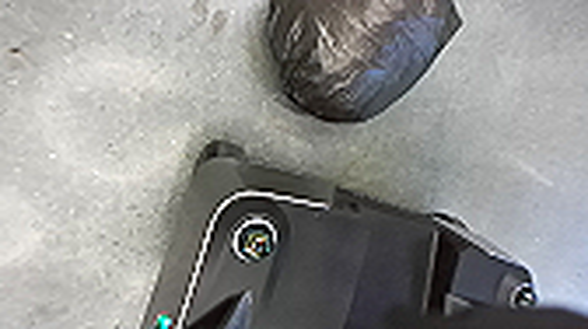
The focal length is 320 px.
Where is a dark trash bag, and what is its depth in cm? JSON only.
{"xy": [355, 47], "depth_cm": 48.4}
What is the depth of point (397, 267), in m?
0.54
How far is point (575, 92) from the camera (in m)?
1.03
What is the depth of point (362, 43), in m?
0.48
